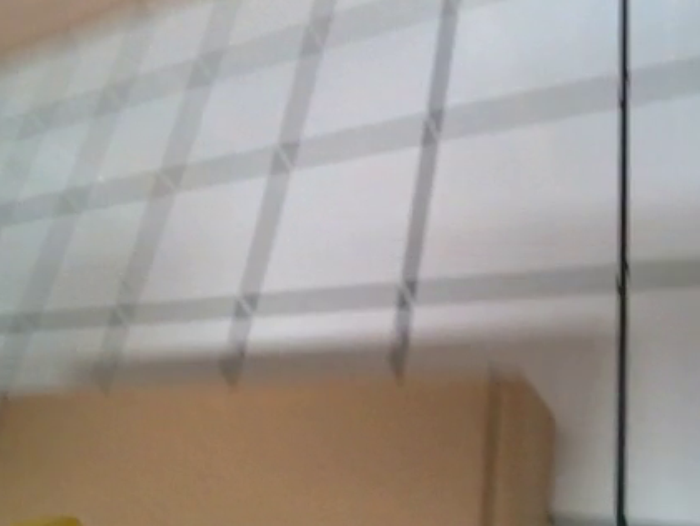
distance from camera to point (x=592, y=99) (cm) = 31.2
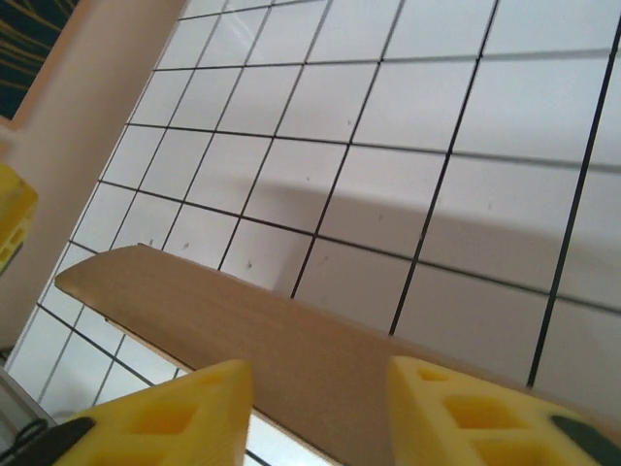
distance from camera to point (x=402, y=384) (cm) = 7.8
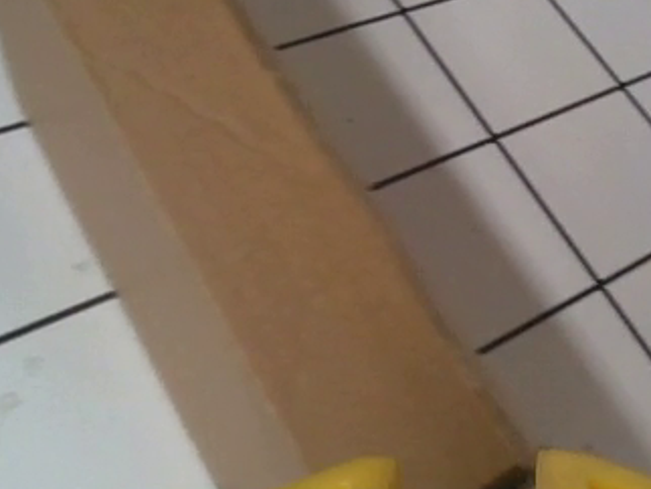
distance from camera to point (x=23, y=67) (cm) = 33.6
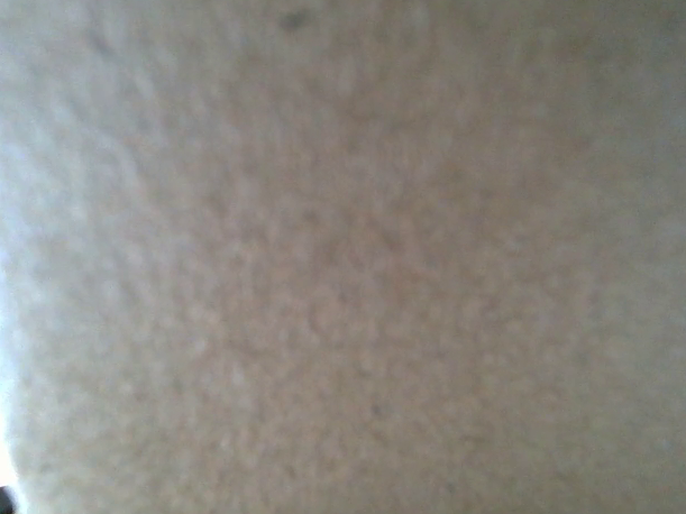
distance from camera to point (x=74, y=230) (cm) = 2.9
